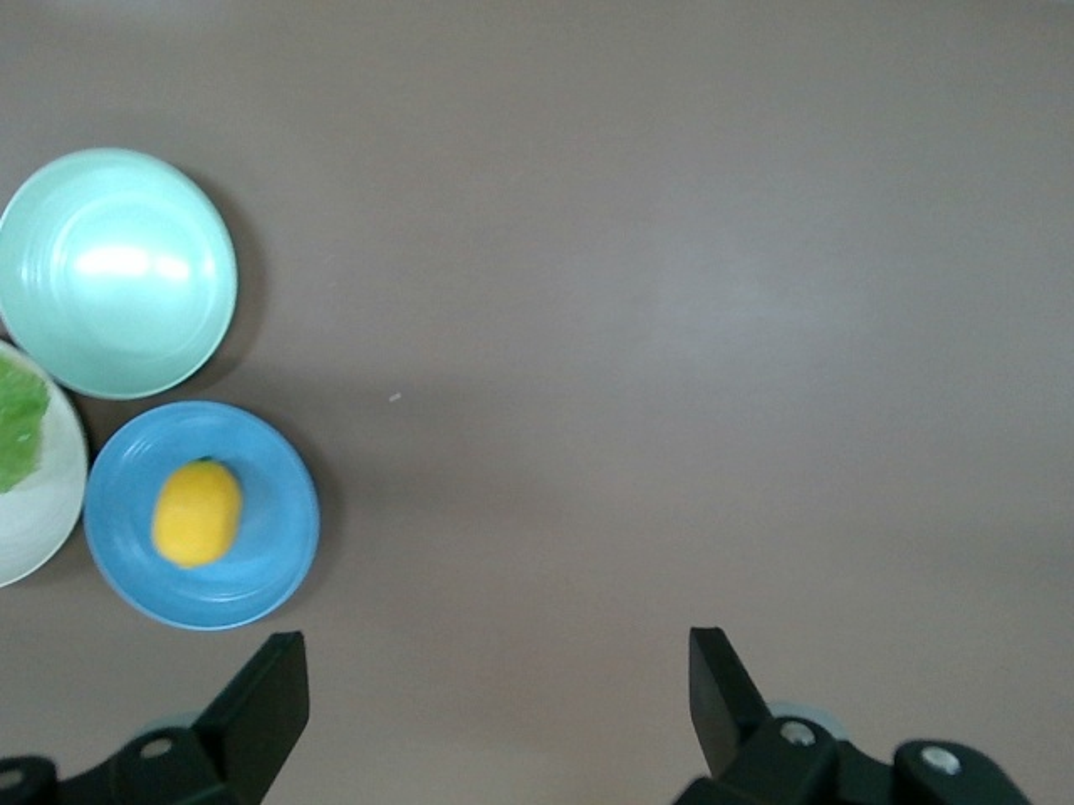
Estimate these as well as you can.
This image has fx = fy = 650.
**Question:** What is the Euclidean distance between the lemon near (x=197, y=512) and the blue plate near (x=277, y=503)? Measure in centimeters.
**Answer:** 6.6 centimeters.

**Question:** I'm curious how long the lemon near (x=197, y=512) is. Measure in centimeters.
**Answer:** 8.9 centimeters.

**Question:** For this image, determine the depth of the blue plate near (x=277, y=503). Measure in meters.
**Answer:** 0.566 meters.

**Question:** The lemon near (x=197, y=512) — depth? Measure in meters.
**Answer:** 0.520 meters.

